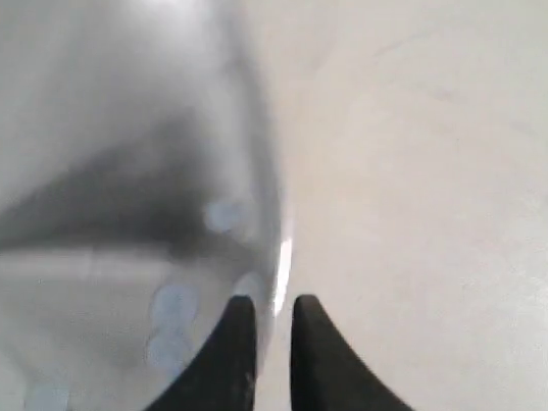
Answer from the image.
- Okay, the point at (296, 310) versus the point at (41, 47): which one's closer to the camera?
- the point at (296, 310)
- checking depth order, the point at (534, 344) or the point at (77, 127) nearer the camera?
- the point at (77, 127)
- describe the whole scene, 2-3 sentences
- The left side is a shiny grey, metallic-looking object with a curved edge, a dark shadow or reflection and several pale bluish round spots. The right side is a plain cream or beige surface with a few faint marks. Two dark gripper fingers poke in from the bottom, and the whole image is blurry.
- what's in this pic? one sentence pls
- A blurry close-up of a shiny grey, metallic-looking surface with pale bluish round spots on it, next to a plain cream surface, with two dark gripper fingertips at the bottom.
